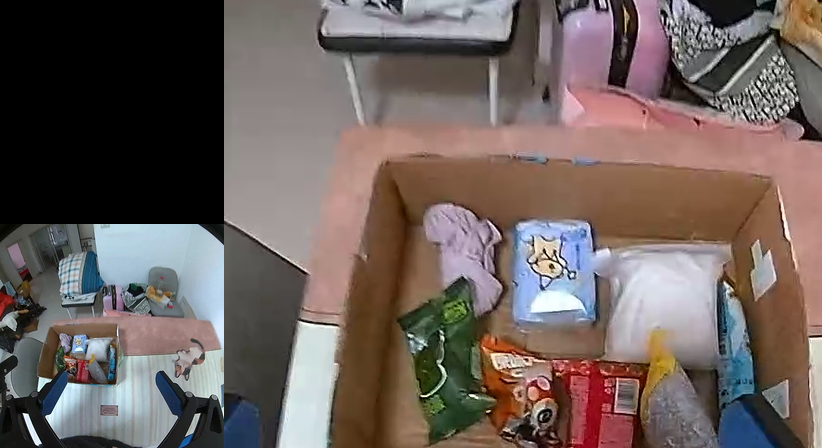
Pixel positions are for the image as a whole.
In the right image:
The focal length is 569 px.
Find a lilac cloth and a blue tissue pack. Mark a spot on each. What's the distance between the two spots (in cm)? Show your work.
Lilac cloth: at (465, 242), depth: about 48.6 cm
Blue tissue pack: at (554, 275), depth: about 49.1 cm
Gap in the image plane: about 8.3 cm
Depth gap = 49.1 - 48.6 = 0.5 cm
Distance = sqrt(gap in the image plane^2 + depth gap^2) = sqrt(8.3^2 + 0.5^2) = 8.3 cm
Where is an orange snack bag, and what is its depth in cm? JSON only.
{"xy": [522, 404], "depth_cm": 42.2}
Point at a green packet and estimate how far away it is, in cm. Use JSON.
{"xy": [443, 377], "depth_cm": 41.5}
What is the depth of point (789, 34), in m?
1.072
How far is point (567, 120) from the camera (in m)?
1.105
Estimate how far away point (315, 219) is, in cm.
143.1
